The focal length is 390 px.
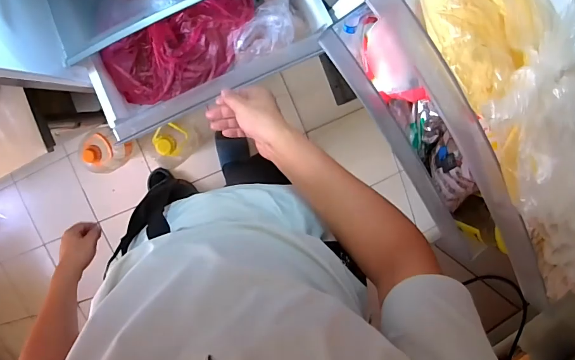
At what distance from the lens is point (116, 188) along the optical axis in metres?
1.452

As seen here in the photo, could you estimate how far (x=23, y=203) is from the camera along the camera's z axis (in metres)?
1.426

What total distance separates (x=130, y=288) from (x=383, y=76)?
1.289ft

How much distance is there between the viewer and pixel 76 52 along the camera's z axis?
547mm

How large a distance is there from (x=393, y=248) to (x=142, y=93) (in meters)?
0.493

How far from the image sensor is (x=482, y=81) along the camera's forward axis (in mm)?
270

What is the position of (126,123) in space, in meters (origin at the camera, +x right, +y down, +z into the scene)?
(-0.259, -0.090, 0.584)

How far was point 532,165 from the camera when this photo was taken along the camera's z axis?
0.839 feet

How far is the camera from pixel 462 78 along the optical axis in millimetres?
273

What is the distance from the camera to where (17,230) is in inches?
57.52

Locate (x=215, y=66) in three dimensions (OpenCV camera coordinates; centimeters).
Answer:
(-12.7, -20.2, 66.5)

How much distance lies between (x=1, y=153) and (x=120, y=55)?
1.055ft

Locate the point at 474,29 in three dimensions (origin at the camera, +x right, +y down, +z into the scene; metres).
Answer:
(0.149, -0.111, 0.260)

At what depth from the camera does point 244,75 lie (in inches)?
23.29

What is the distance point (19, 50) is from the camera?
1.325 ft
